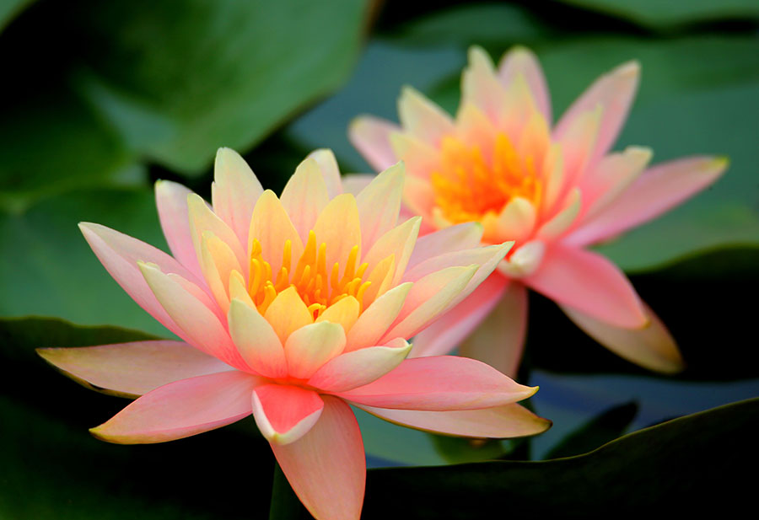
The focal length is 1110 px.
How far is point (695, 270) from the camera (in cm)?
36.5
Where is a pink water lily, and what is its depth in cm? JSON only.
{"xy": [536, 204], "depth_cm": 33.9}
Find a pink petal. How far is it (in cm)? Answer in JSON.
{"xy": [440, 386], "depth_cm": 25.9}
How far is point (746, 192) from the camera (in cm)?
42.6
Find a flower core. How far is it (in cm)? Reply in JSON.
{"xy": [307, 277], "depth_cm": 27.6}
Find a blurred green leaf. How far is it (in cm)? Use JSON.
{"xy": [596, 431], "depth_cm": 34.6}
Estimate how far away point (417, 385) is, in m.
0.26
